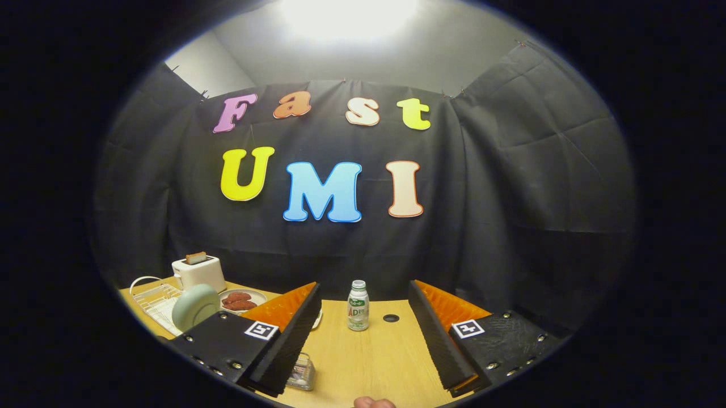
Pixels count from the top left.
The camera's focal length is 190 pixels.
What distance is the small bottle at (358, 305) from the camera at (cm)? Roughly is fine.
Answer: Around 42 centimetres.
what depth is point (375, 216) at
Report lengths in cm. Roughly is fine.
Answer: Around 78 centimetres.
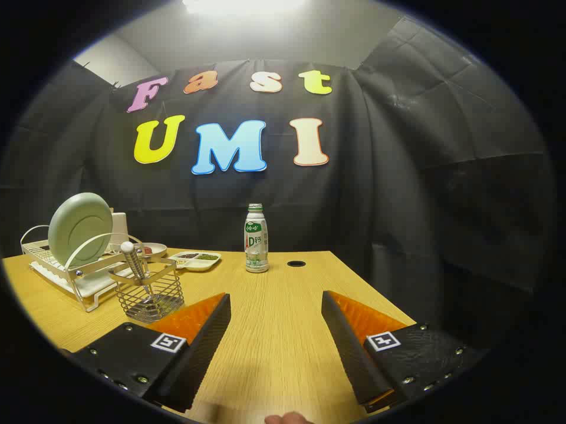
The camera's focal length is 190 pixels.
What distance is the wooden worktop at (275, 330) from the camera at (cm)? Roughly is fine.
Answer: Around 20 centimetres.
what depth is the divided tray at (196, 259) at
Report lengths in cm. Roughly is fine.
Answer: Around 50 centimetres.
